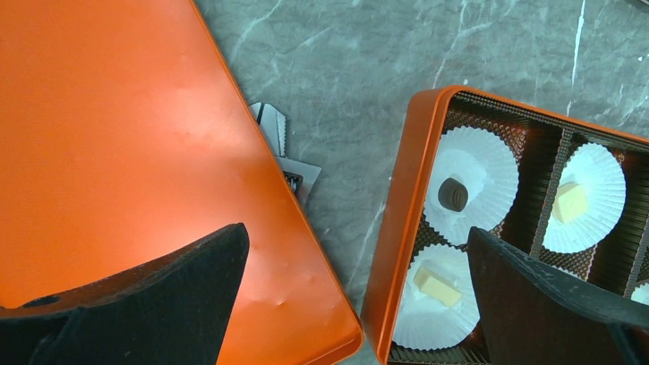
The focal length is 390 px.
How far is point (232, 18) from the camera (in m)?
0.25
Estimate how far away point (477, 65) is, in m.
0.30
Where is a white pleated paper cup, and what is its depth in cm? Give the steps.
Pixel: (434, 326)
Endpoints: (430, 349), (453, 247)
Size in the image = sqrt((453 - 430)^2 + (349 - 247)^2) = 105 px
Actual size: about 8.0 cm
Depth = focal length * actual size / size in the image = 390 * 8.0 / 105 = 29.7 cm
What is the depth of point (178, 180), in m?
0.25
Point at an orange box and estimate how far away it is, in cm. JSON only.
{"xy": [542, 135], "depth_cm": 29.6}
